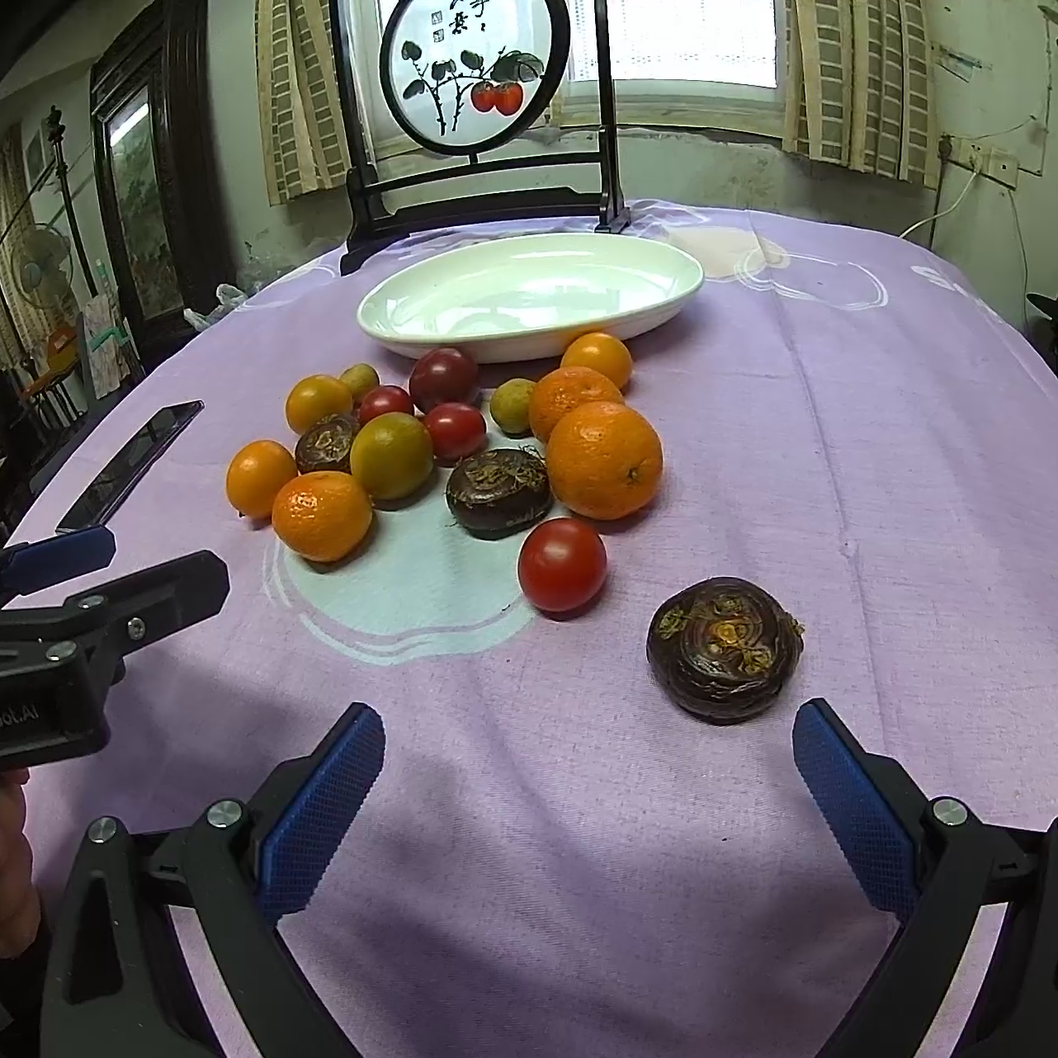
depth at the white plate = 364 millimetres
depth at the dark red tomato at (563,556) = 162 millimetres
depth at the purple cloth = 117 millimetres
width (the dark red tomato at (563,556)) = 29 millimetres
